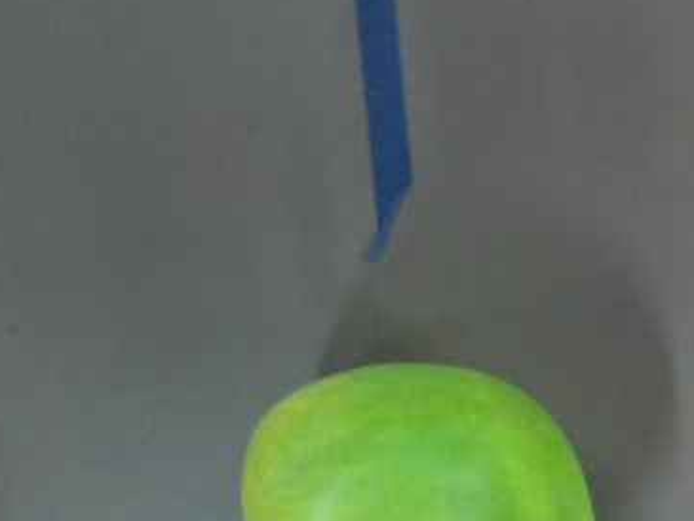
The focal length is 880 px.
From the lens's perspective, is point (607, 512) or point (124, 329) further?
point (124, 329)

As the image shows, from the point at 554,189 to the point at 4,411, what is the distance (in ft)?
0.549

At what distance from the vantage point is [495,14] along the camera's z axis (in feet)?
0.711

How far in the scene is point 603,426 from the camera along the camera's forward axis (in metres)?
0.219

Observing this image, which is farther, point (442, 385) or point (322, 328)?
point (322, 328)

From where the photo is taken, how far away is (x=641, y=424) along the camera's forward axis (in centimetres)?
21.7

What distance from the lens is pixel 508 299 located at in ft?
0.727

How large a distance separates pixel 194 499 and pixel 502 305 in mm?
102

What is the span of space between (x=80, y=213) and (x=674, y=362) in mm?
160

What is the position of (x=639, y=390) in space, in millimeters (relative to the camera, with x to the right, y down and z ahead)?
(71, 32, 217)

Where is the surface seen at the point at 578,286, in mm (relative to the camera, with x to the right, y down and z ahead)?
(56, 6, 218)

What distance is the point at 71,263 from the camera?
0.246 metres

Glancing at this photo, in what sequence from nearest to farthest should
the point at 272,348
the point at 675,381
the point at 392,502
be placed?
the point at 392,502 < the point at 675,381 < the point at 272,348

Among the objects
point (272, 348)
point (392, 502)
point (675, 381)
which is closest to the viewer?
point (392, 502)

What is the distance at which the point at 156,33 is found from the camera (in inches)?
9.25

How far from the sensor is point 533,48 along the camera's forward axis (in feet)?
0.707

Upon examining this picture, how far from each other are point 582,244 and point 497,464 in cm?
6.0

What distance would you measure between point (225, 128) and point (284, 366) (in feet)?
0.212

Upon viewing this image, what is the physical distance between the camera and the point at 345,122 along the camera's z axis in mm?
226

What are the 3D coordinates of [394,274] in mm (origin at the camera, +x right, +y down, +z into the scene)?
(12, 4, 227)

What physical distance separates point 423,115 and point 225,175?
0.177 ft

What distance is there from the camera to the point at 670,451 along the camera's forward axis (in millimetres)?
217

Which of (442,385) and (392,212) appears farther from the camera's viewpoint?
(392,212)
